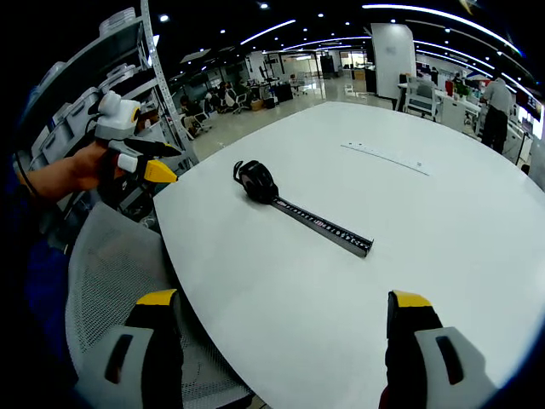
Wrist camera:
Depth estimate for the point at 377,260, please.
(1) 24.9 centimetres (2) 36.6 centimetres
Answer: (1) 24.9 centimetres
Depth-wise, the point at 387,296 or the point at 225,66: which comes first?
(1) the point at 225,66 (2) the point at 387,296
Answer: (2) the point at 387,296
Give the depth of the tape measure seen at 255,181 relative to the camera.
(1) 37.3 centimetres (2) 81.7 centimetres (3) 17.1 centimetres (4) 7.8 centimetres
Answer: (1) 37.3 centimetres
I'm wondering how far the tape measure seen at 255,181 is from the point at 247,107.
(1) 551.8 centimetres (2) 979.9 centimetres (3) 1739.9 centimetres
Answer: (1) 551.8 centimetres
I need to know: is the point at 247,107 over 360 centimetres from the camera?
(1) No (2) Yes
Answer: (2) Yes
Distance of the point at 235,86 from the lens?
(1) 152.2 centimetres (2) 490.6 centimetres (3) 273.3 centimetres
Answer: (2) 490.6 centimetres
